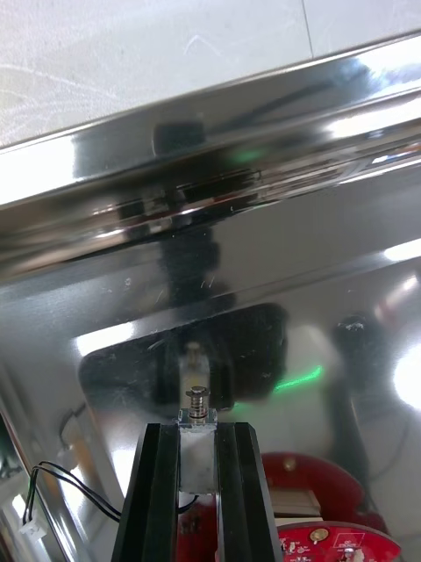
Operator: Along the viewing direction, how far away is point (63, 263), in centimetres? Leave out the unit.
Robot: 11
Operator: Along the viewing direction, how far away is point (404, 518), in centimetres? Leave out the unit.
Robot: 13
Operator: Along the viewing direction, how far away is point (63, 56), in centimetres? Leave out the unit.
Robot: 10
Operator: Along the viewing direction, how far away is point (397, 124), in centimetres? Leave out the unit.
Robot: 9
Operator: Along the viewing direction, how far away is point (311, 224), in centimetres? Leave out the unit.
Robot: 11
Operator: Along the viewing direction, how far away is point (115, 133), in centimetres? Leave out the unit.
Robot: 7
